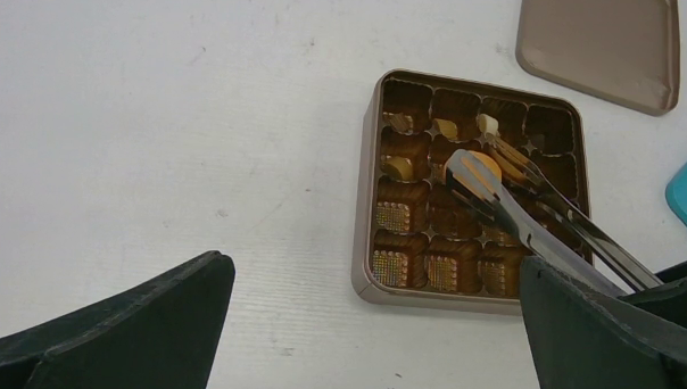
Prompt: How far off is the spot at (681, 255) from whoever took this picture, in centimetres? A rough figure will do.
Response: about 44 centimeters

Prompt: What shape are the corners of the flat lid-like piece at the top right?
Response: rounded

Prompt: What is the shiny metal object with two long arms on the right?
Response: a pair of tongs

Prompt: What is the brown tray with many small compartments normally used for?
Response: holding chocolates or sweets

